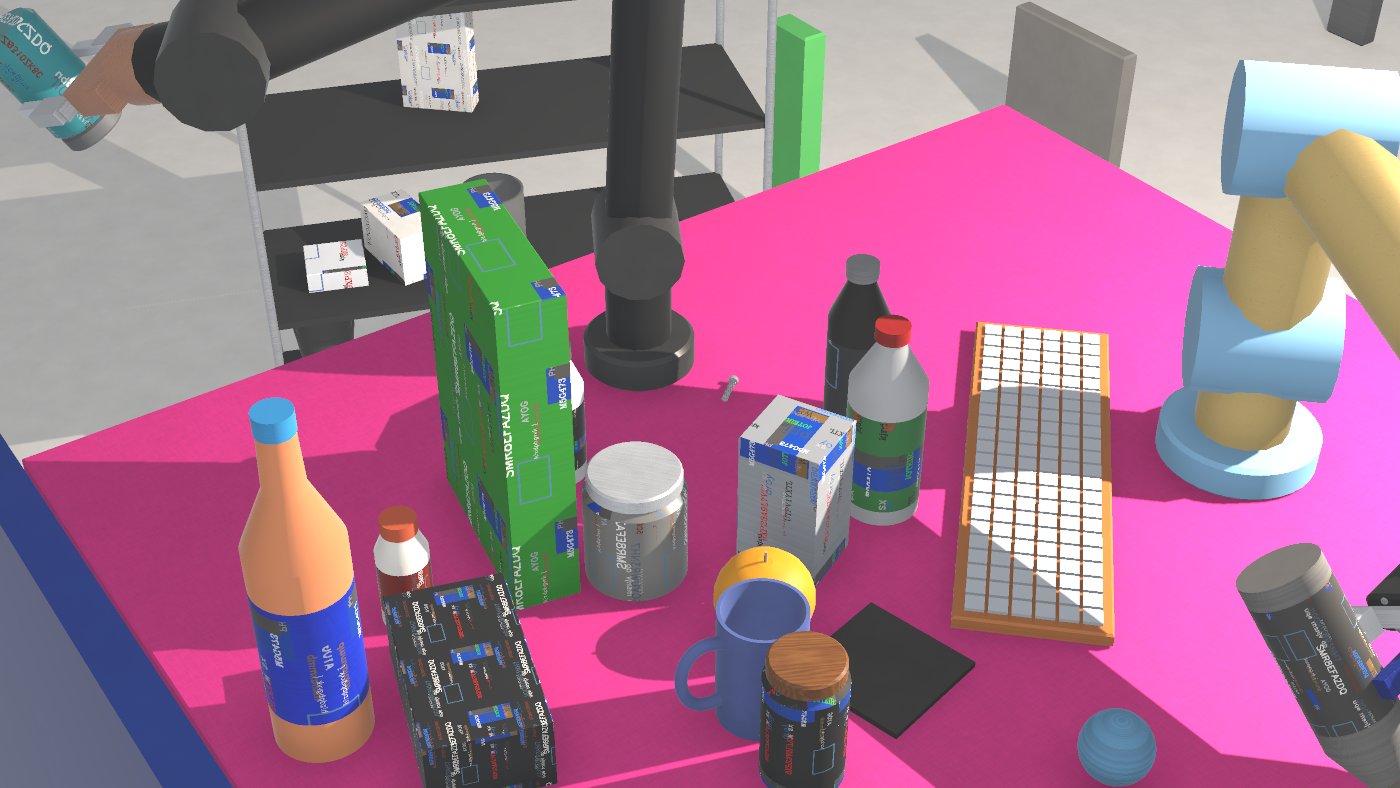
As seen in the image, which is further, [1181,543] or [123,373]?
[123,373]

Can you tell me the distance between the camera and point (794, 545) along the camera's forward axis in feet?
4.945

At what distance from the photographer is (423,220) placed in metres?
1.475

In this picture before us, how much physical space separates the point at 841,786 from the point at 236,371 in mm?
1856

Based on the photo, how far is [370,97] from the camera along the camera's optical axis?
2.405 m

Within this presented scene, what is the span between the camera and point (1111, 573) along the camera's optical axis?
1525 millimetres

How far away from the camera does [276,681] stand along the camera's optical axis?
1.330 m

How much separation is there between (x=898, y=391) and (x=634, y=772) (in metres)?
0.385

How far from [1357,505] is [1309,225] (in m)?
0.315

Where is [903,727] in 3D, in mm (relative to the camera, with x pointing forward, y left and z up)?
(1396, -155, -254)

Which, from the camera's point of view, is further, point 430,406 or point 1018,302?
point 1018,302

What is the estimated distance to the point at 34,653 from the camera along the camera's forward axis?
800 millimetres

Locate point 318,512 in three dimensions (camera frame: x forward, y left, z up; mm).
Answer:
(1267, 264, -82)

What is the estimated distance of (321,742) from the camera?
4.462 ft

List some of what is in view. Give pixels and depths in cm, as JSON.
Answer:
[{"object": "ball", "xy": [1116, 747], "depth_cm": 132.2}, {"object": "keyboard", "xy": [1037, 488], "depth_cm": 161.4}]

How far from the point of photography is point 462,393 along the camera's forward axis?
1497 millimetres

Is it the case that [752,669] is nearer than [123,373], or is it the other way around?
[752,669]

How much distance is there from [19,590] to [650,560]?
758 mm
